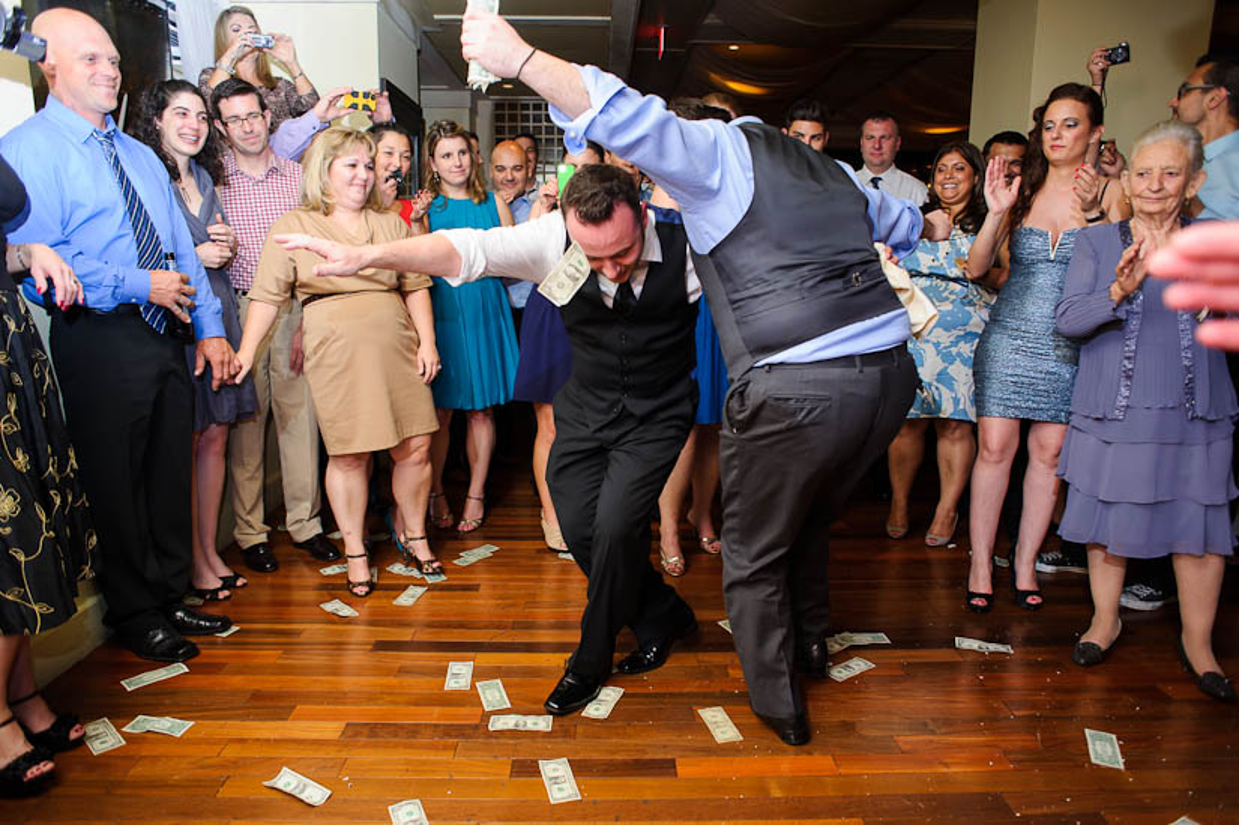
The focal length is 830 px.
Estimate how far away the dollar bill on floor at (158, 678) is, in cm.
245.1
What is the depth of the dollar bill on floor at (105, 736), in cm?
213.7
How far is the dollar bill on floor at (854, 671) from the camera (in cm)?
252.5
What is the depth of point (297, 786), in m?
1.94
